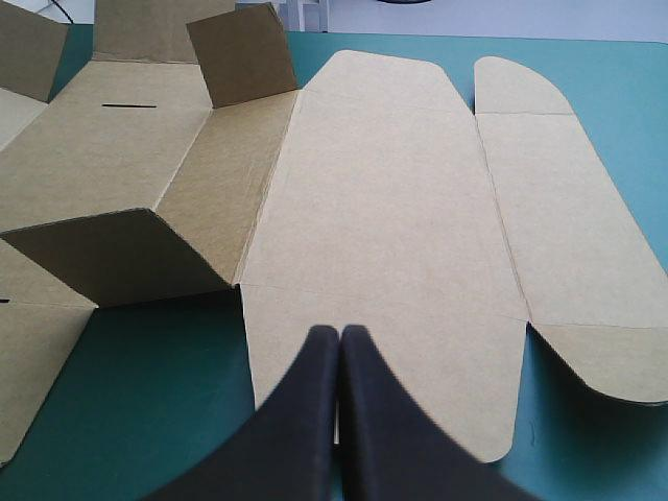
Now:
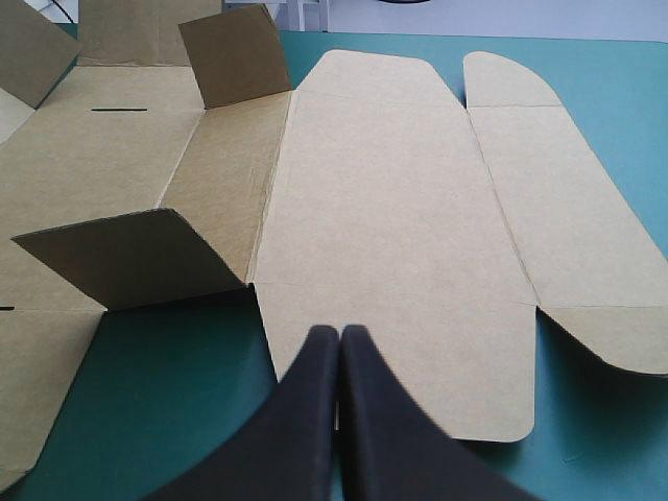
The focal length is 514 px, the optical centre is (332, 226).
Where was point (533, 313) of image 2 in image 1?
[523, 329]
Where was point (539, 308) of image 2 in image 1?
[530, 324]
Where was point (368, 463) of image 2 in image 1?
on the gripper
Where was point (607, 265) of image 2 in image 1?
[606, 282]
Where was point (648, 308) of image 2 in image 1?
[644, 329]
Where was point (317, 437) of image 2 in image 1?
on the gripper
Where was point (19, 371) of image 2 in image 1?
[7, 362]
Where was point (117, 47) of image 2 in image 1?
[130, 43]
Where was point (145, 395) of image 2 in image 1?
[126, 393]
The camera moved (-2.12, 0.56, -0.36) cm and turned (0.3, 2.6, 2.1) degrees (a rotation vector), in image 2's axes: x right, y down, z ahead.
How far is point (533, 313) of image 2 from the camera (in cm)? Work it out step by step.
Match in image 1: (523, 329)
Lens distortion: small
With the camera's turn undone = (523, 329) rotated by (-0.3, -2.6, -2.1) degrees = (501, 324)
Disparity in x = 501 − 533 = -32 px
Pixels from centre = 501 − 332 = 169 px
Depth = (focal length × move right − pixels from centre × move ahead) ÷ disparity = (514 × (-2.12) − 169 × (-0.36)) ÷ (-32) = (-1089.68 − (-60.84)) ÷ (-32) = -1028.84 ÷ (-32) = 32.2 cm
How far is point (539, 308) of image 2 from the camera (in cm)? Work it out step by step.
Match in image 1: (530, 324)
Lens distortion: small
With the camera's turn undone = (530, 324) rotated by (-0.3, -2.6, -2.1) degrees = (507, 318)
Disparity in x = 507 − 539 = -32 px
Pixels from centre = 507 − 332 = 175 px
Depth = (focal length × move right − pixels from centre × move ahead) ÷ disparity = (514 × (-2.12) − 175 × (-0.36)) ÷ (-32) = (-1089.68 − (-63)) ÷ (-32) = -1026.68 ÷ (-32) = 32.1 cm
